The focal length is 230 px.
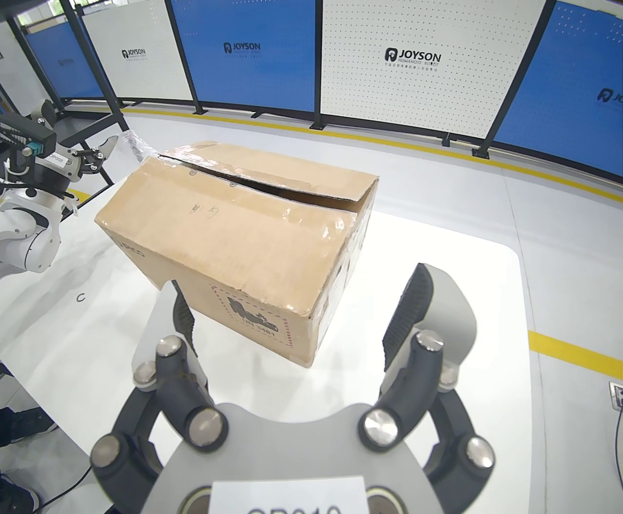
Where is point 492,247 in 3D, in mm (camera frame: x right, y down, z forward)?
(362, -12, 452)

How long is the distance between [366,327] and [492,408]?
187 millimetres

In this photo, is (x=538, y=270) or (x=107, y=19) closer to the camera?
(x=538, y=270)

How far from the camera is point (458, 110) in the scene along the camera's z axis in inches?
71.24

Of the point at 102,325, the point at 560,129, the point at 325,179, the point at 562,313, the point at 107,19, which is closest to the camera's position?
the point at 325,179

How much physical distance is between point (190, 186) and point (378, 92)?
2.19 m

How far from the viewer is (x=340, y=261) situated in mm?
249

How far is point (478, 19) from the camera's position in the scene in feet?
4.57

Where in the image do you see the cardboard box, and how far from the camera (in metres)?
(234, 229), 0.252 metres

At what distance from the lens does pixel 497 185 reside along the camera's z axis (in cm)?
168.1

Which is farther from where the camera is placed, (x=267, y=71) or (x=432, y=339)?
(x=267, y=71)

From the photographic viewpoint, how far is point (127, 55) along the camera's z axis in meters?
2.35

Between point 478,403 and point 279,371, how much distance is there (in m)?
0.27

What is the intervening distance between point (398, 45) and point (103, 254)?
2.23 metres

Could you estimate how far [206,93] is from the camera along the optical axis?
2438 millimetres

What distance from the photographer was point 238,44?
1985 millimetres

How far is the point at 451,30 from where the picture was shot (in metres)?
1.49

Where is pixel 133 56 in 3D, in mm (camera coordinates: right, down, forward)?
(-1907, -2157, 2337)
